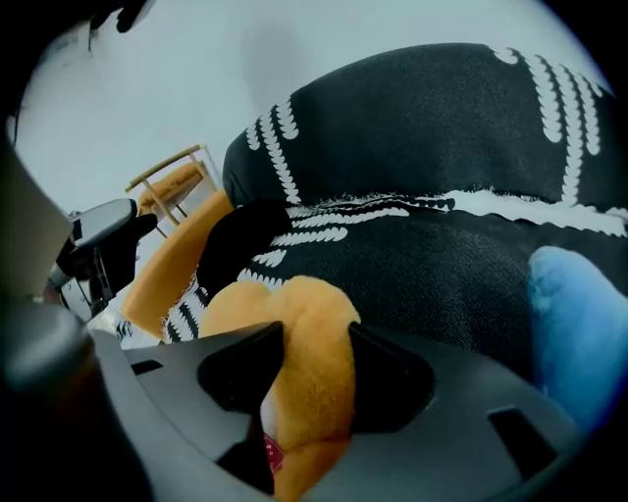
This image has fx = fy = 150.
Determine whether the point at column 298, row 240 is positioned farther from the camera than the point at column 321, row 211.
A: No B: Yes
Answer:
A
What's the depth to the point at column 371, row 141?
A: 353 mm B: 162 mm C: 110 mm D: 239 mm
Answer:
D
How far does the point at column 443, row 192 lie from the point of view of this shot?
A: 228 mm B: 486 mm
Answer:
A
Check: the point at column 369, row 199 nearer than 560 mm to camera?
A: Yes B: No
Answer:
A
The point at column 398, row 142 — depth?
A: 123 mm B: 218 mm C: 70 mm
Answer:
B
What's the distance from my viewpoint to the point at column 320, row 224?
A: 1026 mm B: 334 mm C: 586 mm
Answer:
B
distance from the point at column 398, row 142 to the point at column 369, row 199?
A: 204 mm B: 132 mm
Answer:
B
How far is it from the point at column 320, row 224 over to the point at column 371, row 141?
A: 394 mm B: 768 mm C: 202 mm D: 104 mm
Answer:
C
